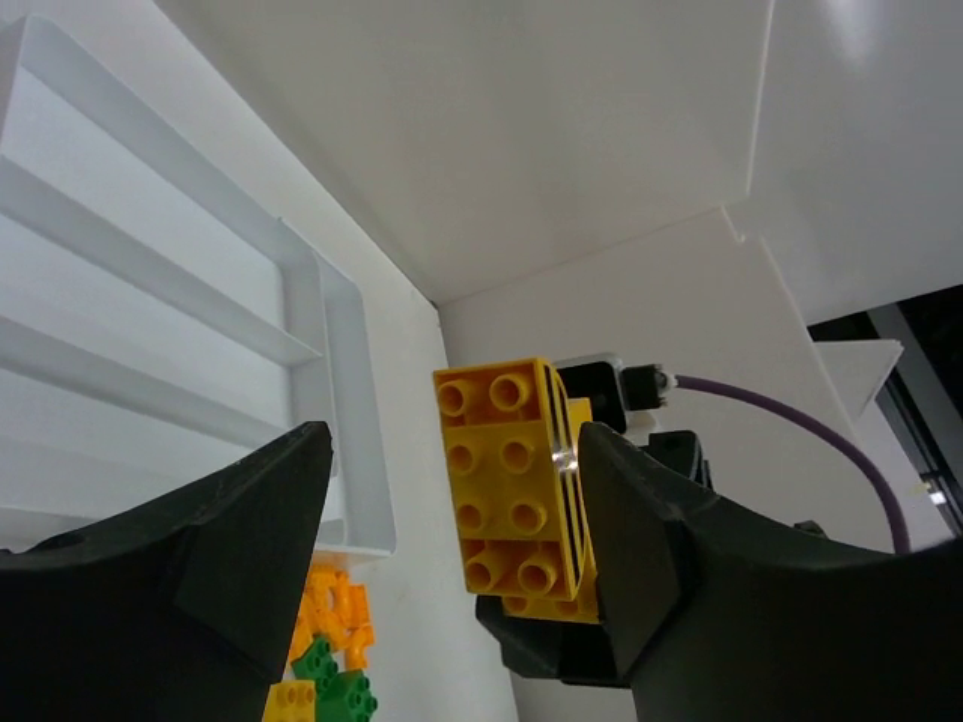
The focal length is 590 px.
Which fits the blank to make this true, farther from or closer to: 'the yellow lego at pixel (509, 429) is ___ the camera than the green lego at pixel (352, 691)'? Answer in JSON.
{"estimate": "closer to"}
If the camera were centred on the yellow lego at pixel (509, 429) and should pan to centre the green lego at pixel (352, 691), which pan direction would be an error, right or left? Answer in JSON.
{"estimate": "right"}
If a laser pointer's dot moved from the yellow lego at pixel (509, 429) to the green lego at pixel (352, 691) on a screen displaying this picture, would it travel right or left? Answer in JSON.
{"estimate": "left"}
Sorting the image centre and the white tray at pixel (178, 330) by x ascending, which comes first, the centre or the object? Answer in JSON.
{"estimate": "the object"}
